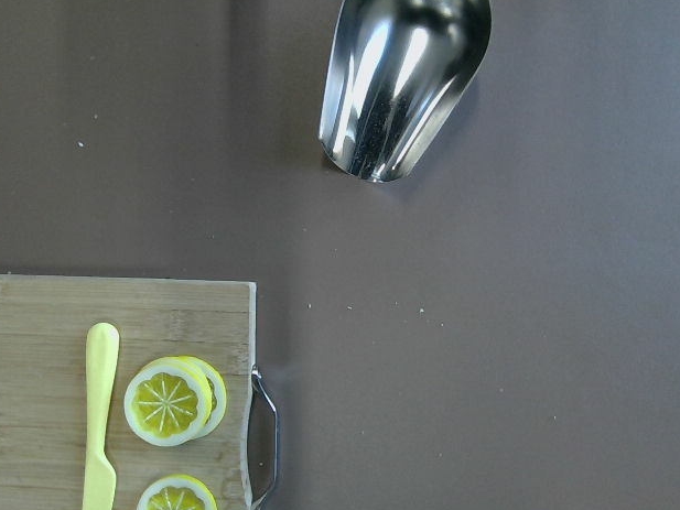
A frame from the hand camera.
Looking through the camera, the metal scoop @ 403,82 is about 339 mm away.
From the lens, the surface at 94,436 is about 357 mm away.
The camera depth at the surface at 378,217 is 367 mm.
The distance separating the surface at 94,436 and the surface at 463,227 is roughly 300 mm.
From where the picture was taken, the surface at 587,232 is about 360 mm away.
The camera depth at the surface at 463,227 is 364 mm.
The surface at 606,17 has a depth from the camera of 355 mm.
The 3D distance between the surface at 606,17 and the metal scoop @ 403,82 comes to 153 mm.
